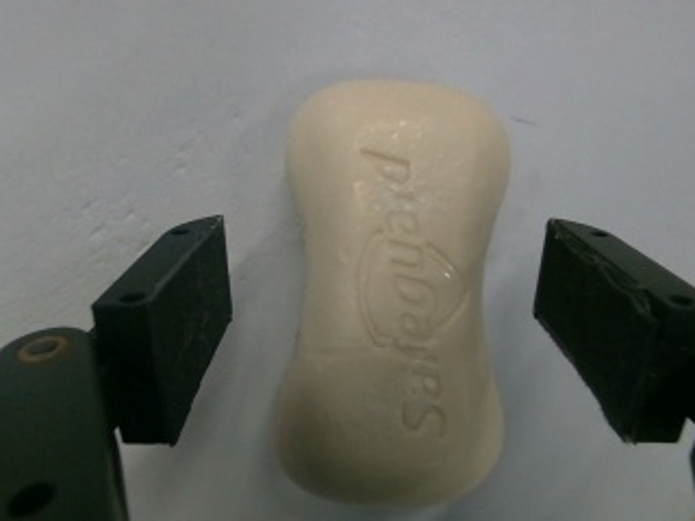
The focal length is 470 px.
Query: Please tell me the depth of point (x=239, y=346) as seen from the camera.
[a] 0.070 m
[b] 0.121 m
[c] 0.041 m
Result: b
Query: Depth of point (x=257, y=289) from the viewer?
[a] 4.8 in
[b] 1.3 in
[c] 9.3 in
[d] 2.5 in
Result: a
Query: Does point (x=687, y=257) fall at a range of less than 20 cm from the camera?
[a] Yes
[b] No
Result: a
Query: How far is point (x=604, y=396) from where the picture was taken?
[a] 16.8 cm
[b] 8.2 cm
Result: b
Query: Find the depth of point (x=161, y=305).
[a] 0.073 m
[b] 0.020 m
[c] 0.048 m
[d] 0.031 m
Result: a
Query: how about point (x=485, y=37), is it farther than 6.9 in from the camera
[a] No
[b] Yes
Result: a
